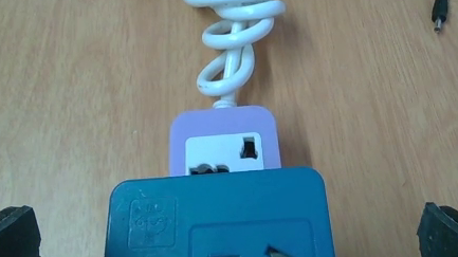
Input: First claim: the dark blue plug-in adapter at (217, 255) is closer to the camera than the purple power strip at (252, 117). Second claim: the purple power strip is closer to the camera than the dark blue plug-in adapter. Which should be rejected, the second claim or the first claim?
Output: the second claim
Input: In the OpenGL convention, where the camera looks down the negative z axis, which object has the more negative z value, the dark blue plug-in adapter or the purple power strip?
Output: the purple power strip
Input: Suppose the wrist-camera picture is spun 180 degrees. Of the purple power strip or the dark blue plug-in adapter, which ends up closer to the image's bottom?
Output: the purple power strip
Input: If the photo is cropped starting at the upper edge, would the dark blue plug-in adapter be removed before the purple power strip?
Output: no
